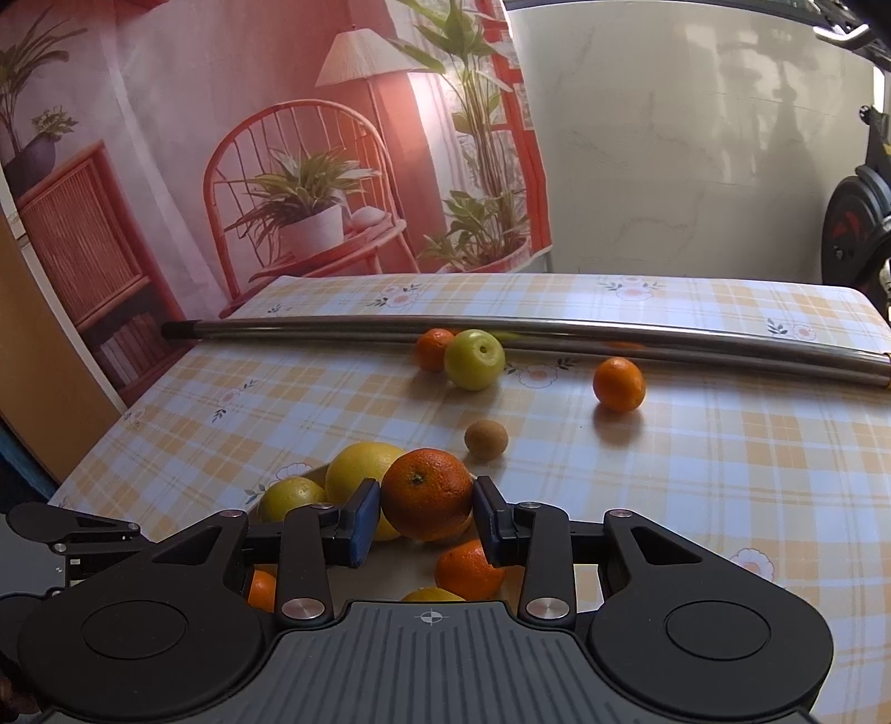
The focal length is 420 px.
<question>Suppose the steel rod near (738,350) stays put and the green apple near (474,355) is blown toward it. Would the green apple near (474,355) drift to the right in the photo?</question>
<answer>yes</answer>
<question>Which should a helper touch first if told to work through the objects from left to right in this photo, the green apple near (474,355) or the steel rod near (738,350)?</question>
<answer>the green apple</answer>
